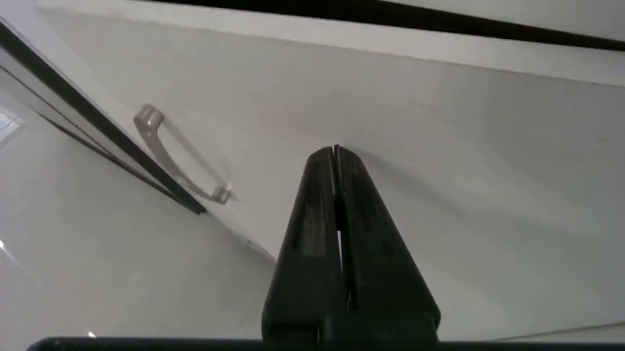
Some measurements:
**Question:** What is the depth value of pixel (206, 263)? In inches, please. Answer in JSON.
**Answer:** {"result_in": 38.4}

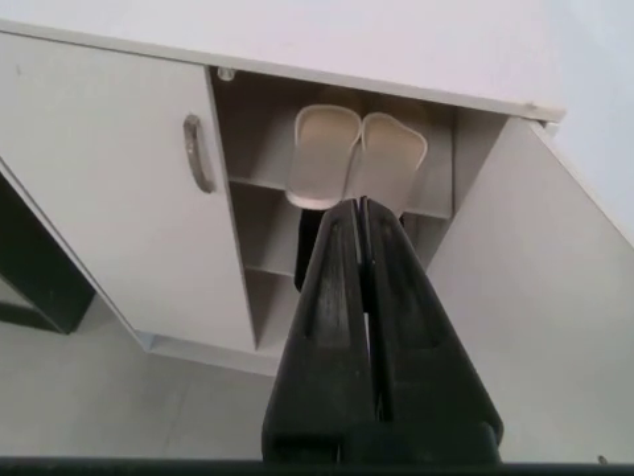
**Question:** What is the depth value of pixel (272, 152)? In inches, please. Answer in JSON.
**Answer:** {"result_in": 24.4}

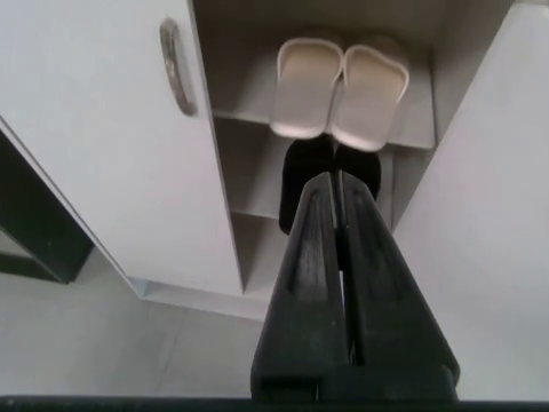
**Question:** What is the depth value of pixel (48, 364)? In inches, please. Answer in JSON.
**Answer:** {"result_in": 37.5}

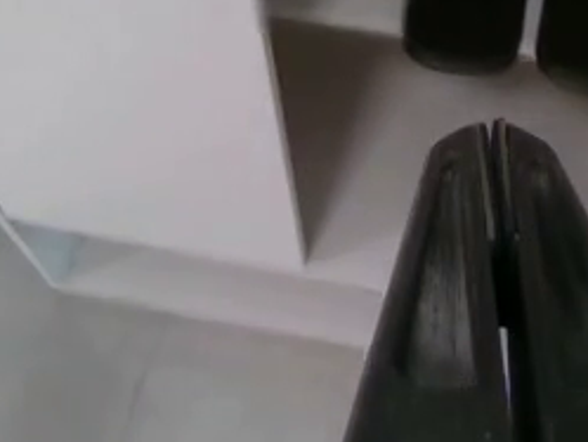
**Question:** What is the depth value of pixel (60, 391)? In inches, please. Answer in JSON.
**Answer:** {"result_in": 34.4}

